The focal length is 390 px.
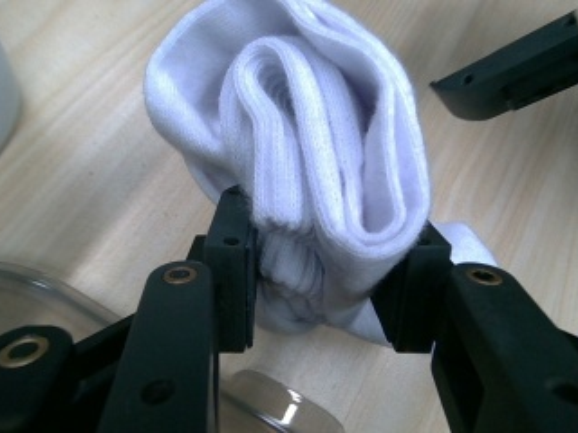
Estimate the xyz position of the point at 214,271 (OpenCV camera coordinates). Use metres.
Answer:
(-0.015, 0.011, 0.076)

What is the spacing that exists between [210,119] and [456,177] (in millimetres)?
125

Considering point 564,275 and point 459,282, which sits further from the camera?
point 564,275

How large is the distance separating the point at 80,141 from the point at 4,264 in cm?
4.8

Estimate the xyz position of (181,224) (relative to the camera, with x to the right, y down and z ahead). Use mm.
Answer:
(-38, 3, 139)

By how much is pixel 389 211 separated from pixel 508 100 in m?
0.075

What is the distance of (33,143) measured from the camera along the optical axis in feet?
0.440

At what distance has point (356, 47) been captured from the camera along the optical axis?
76 mm

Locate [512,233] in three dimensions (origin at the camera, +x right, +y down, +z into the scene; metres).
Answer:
(0.099, 0.008, 0.176)

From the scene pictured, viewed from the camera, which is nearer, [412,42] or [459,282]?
[459,282]

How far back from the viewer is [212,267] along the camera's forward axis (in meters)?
0.076

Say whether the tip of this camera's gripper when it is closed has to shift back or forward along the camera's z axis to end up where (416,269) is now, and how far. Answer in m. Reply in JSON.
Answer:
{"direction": "back", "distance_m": 0.036}

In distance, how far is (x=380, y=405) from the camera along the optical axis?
0.453 ft

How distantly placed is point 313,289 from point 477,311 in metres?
0.038

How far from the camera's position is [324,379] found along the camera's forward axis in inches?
5.34

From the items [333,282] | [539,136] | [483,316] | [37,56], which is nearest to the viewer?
[483,316]

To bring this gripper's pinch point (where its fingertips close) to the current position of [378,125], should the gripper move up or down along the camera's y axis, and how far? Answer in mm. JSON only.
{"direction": "up", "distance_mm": 25}

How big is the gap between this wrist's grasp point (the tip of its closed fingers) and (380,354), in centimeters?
5.8

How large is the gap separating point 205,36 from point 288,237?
0.164 feet

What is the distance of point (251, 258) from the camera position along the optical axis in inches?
3.25

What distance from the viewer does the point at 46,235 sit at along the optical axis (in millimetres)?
127

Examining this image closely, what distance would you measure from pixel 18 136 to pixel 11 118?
0.011 m

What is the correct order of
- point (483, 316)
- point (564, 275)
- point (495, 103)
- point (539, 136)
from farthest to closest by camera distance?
point (539, 136)
point (564, 275)
point (495, 103)
point (483, 316)

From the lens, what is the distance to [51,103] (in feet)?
0.459

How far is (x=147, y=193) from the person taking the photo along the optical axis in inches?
5.48

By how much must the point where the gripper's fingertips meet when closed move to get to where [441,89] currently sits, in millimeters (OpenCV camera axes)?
(39, -47, 8)

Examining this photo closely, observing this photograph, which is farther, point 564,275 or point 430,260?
point 564,275
